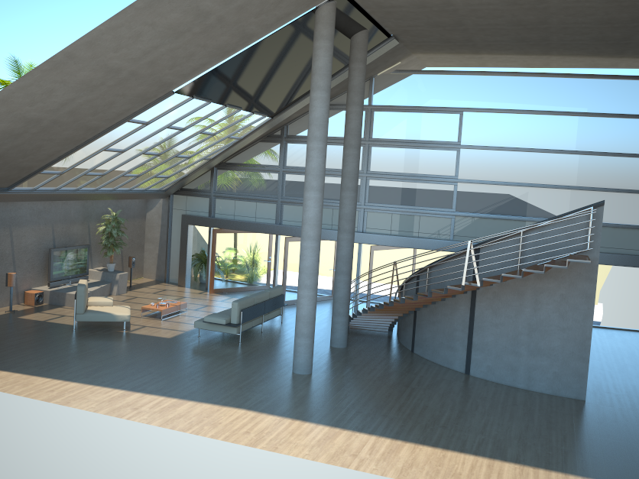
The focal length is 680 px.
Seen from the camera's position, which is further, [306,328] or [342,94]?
[342,94]

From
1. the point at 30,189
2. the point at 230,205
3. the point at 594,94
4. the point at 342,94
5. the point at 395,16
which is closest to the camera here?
the point at 395,16

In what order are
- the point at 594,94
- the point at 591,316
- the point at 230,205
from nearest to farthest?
the point at 591,316 < the point at 594,94 < the point at 230,205

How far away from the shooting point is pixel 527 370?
1289 centimetres

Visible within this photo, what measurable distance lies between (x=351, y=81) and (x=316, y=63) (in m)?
2.32

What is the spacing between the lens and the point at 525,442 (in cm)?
1026

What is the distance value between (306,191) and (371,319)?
4.40 m

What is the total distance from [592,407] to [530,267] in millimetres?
2708

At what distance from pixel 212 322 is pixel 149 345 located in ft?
4.67

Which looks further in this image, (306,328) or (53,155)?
(53,155)

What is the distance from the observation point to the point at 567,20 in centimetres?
1346

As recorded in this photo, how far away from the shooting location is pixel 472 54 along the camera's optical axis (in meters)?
17.5

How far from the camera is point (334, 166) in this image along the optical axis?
62.3ft

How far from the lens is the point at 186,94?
539 inches

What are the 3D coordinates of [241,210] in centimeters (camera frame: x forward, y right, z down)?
(2031, -236, -87)

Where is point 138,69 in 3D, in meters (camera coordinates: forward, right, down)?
(11.71, -3.17, -2.98)

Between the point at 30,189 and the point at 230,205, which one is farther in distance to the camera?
the point at 230,205

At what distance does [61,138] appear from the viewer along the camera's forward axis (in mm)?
13319

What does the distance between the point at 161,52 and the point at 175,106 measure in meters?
2.77

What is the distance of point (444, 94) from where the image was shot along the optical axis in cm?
1794

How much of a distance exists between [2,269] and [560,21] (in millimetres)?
13913

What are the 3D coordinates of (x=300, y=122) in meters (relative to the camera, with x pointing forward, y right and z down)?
(19.30, -0.54, -3.34)

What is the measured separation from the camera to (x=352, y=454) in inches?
367
